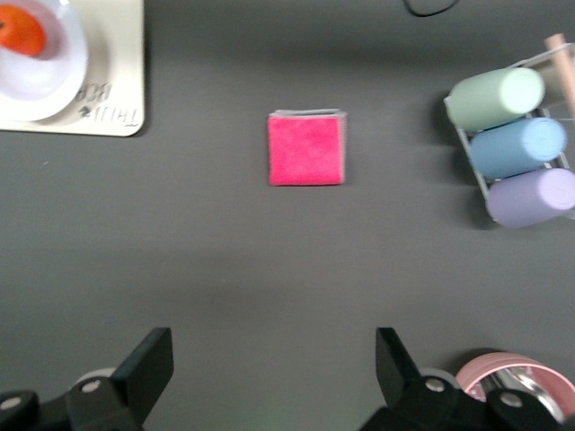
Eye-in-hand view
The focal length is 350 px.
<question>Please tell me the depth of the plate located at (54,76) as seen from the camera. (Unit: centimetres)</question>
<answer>59.0 centimeters.</answer>
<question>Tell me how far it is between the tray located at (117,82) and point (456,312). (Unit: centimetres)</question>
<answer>70.6 centimeters.</answer>
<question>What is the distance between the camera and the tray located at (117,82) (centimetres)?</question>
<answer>58.3 centimeters.</answer>
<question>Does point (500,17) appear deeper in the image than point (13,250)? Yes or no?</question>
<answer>No.</answer>
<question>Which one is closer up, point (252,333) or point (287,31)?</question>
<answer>Point (287,31).</answer>
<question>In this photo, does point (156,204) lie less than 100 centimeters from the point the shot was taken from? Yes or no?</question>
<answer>Yes.</answer>
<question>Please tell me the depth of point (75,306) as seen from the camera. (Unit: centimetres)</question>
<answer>65.6 centimeters.</answer>
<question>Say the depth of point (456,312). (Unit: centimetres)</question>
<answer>60.5 centimeters.</answer>
